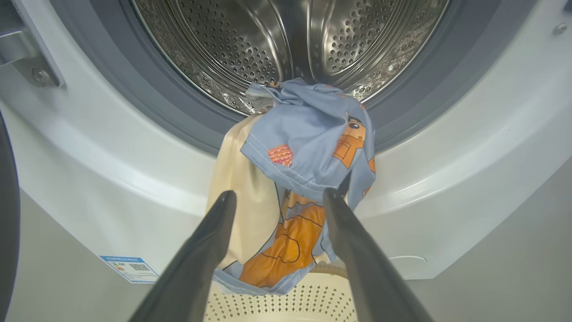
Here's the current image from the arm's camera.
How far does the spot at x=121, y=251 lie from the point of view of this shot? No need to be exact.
The depth is 31 cm.
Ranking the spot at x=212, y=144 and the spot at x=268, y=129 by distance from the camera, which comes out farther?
Farther: the spot at x=212, y=144
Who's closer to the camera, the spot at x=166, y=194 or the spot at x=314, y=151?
Should be the spot at x=314, y=151.
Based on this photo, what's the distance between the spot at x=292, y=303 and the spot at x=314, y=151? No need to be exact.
I'd say 33 cm.
